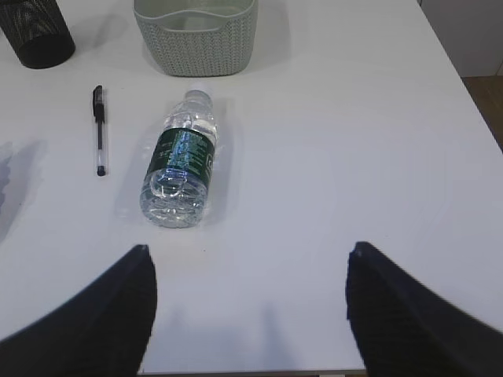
[request] need to line up on the basket at (196, 38), how much each way
Measure in cm. Number only. Count left and down as positive.
[reply] (6, -3)
[request] Are the gripper fingertips closer than 20 cm to the pen? Reply YES or NO.
[reply] NO
[request] What forward advance puts the fingertips level with the bottle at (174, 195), in cm? Number only.
[reply] 20
[request] Which way, and how far, should the hand shift sideways to be centered on the bottle, in cm? Number only. Positive means left.
[reply] 6
[request] Advance the TCP 90 cm along its approach direction: would it remain short of the basket at (196, 38)? Reply YES or NO.
[reply] NO
